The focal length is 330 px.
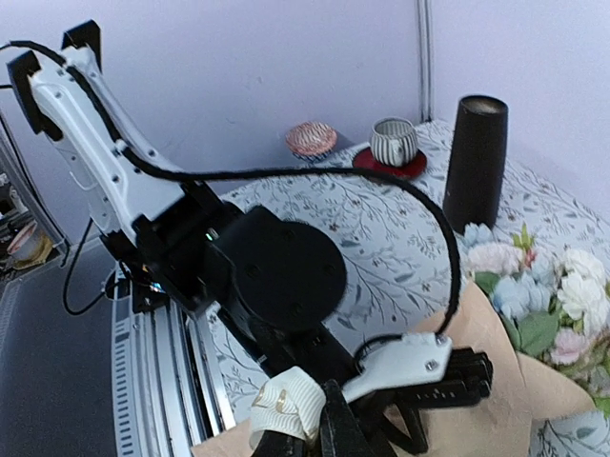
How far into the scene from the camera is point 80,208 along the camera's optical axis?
634 mm

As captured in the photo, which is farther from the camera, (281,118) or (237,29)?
(281,118)

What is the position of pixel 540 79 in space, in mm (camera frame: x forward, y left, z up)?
(470, -454, 285)

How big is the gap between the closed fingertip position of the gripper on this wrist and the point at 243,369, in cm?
33.1

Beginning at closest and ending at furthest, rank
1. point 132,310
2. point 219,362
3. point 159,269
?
1. point 159,269
2. point 219,362
3. point 132,310

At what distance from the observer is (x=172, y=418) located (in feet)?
1.110

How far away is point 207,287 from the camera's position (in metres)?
0.202

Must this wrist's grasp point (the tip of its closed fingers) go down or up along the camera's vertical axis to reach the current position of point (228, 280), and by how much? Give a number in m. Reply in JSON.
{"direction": "up", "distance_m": 0.024}

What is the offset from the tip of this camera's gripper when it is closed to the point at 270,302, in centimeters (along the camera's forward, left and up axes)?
(5.2, 1.8, 1.8)

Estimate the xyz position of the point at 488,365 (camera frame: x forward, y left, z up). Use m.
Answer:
(0.153, -0.103, -0.079)

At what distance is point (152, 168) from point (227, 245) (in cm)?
10.8

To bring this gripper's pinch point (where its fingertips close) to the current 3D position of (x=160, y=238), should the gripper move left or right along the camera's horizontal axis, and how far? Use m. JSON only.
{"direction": "left", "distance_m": 0.102}

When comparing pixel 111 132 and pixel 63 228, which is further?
pixel 63 228

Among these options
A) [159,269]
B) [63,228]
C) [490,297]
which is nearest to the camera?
[159,269]

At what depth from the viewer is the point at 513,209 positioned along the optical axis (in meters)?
0.507

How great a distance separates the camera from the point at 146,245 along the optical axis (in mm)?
201

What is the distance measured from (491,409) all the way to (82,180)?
52.0 centimetres

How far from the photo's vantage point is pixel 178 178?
221 millimetres

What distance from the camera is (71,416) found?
0.340m

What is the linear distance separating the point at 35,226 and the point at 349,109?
863 mm

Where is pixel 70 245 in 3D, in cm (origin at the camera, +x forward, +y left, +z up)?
(65.8, 58.7, -4.6)

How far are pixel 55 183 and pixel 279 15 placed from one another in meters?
0.613

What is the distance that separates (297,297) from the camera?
0.150m

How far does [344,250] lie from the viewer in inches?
20.24

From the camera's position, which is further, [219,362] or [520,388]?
[219,362]

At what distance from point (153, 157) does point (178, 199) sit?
0.129 ft

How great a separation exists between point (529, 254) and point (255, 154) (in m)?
0.605
